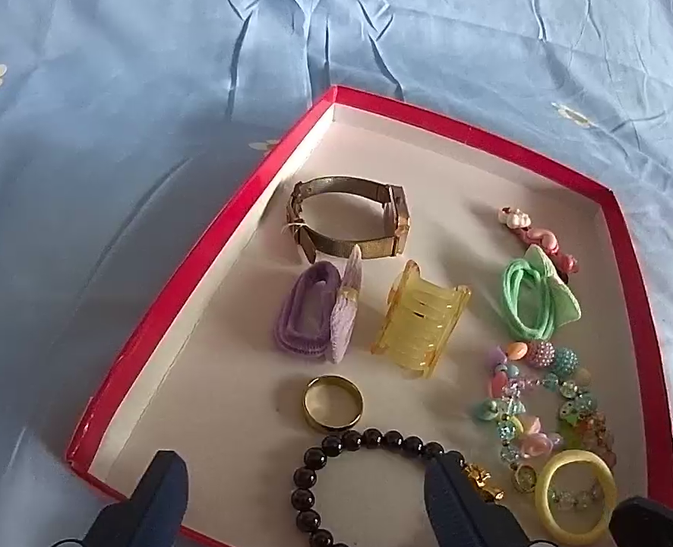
Q: Estimate depth: pixel (5, 294).
A: About 18.9 cm from the camera.
Q: Which is closer: pixel (668, 340), pixel (161, 356)?
A: Pixel (161, 356) is closer.
Q: Which has the larger distance to the camera, pixel (311, 388) or pixel (145, 210)?
A: That's pixel (145, 210).
Q: How far into the scene is pixel (302, 213), counting from the camera?
A: About 24.1 cm.
Q: How far is pixel (468, 357) from me, looking through this camera?
A: Estimated at 19.4 cm.
